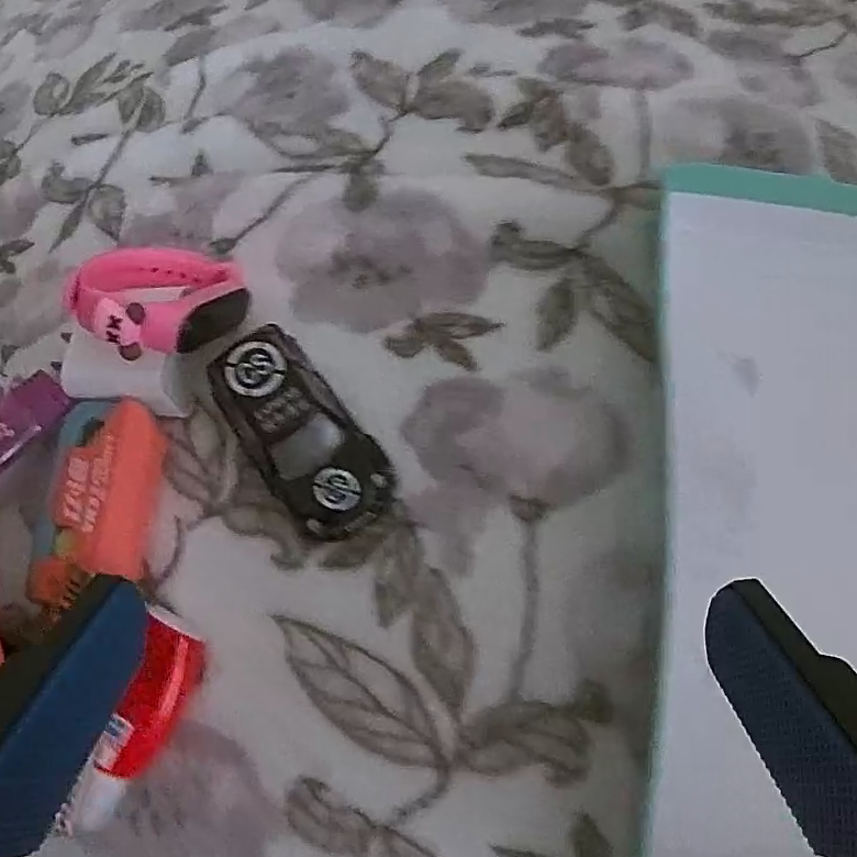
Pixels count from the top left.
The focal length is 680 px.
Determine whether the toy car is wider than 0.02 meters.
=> Yep
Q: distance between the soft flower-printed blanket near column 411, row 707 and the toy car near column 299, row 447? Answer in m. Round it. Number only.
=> 0.08
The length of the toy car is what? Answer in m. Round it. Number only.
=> 0.07
